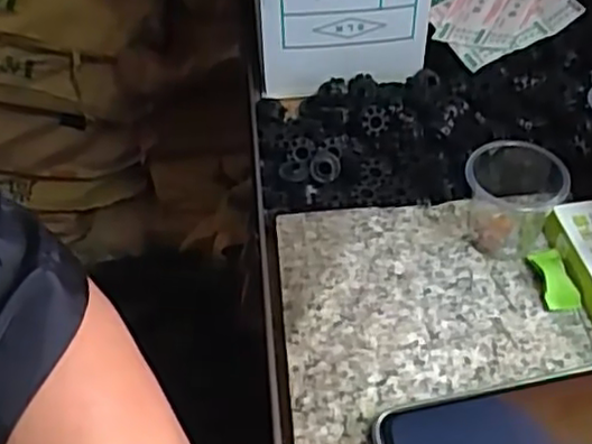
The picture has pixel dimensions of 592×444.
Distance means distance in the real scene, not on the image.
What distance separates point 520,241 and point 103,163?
1.040m

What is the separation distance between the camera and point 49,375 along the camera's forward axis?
0.283 meters

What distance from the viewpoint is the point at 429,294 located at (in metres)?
0.374

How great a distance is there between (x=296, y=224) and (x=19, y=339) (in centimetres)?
16.9

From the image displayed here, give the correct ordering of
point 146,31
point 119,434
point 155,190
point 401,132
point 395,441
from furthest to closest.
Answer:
point 155,190, point 146,31, point 401,132, point 395,441, point 119,434

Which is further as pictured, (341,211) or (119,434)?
(341,211)

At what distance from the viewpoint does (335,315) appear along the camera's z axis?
36.7cm

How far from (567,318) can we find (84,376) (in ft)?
0.744

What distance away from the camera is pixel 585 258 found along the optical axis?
36.4cm

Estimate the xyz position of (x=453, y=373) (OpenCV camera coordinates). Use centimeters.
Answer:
(7.3, 7.0, 34.3)

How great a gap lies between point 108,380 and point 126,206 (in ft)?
3.666

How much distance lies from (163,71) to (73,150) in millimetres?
352

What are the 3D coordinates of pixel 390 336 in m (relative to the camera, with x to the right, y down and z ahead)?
(0.046, 0.055, 0.358)

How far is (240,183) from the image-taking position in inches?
51.22

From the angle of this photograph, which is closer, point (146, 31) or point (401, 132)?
point (401, 132)

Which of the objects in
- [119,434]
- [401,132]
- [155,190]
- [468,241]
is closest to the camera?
[119,434]

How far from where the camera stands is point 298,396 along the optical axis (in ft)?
1.105

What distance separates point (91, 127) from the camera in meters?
1.250

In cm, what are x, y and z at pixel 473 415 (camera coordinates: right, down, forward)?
(7.4, 8.1, 31.0)

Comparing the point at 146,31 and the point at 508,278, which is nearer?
the point at 508,278

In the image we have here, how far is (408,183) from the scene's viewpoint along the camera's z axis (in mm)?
430

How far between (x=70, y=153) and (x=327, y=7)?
3.141 ft

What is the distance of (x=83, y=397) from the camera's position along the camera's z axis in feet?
0.929
